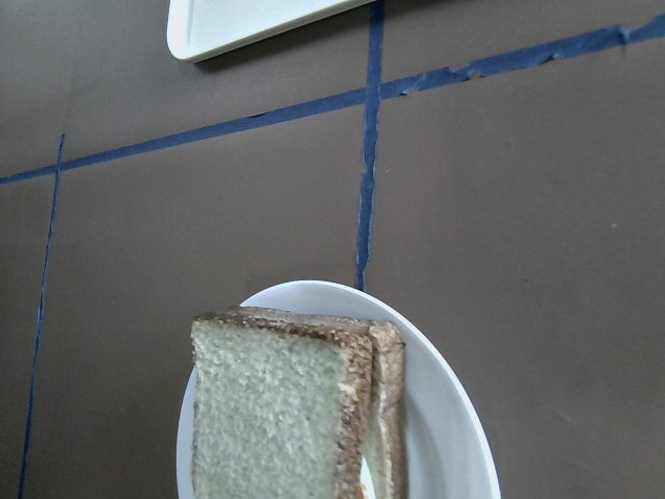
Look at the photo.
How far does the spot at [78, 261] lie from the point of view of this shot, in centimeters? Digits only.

49.3

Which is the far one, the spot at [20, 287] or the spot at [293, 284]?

spot at [20, 287]

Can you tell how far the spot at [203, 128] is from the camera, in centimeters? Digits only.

39.3

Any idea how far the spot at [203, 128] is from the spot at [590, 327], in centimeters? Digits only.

31.3

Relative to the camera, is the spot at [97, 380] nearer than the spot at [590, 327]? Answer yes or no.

no

